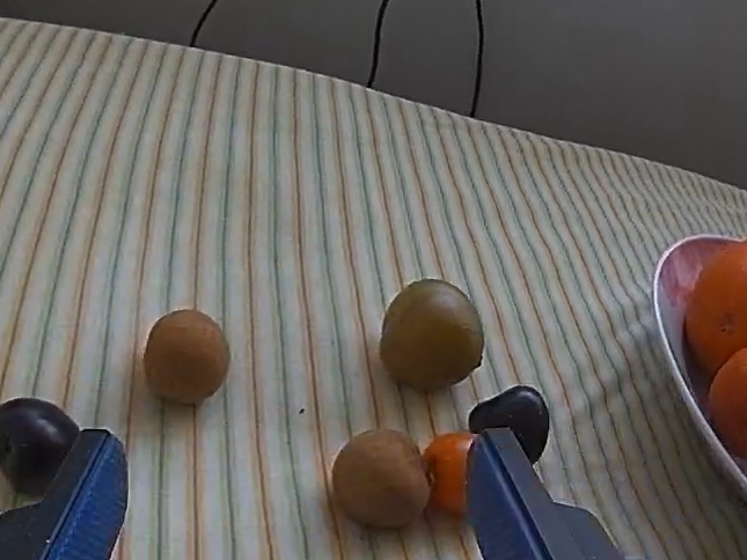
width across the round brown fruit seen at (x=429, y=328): 33 millimeters
